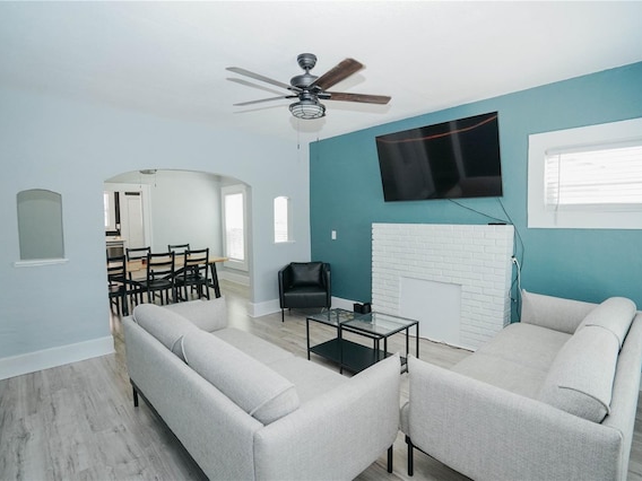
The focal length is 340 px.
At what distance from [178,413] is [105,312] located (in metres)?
2.55

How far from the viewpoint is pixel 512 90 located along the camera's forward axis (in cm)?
331

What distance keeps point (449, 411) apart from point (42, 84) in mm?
4074

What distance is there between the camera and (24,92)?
131 inches

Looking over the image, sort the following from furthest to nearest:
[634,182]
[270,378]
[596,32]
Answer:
[634,182]
[596,32]
[270,378]

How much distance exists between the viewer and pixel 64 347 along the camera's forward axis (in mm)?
3622

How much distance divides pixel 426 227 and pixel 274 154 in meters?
2.61

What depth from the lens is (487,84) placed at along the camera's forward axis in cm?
313

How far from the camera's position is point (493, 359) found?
2382 mm

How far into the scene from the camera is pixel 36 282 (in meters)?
3.47

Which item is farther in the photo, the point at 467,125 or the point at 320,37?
the point at 467,125

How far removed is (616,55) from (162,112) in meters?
4.30

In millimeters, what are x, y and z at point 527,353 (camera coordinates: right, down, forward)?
(1495, 822, 2441)

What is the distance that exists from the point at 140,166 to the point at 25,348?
2.15 metres

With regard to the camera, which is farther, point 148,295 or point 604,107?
point 148,295

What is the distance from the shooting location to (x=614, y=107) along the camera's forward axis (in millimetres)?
2803

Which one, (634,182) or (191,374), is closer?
(191,374)

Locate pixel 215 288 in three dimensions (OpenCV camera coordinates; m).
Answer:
(-1.83, 0.83, 6.05)

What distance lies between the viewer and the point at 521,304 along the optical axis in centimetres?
329

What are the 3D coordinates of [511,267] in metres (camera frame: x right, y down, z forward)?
(1.96, 0.27, 3.48)

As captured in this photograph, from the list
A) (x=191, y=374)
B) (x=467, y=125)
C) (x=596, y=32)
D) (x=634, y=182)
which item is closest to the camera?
(x=191, y=374)

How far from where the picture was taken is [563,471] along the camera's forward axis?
1.32 meters

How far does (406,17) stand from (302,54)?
0.76 meters
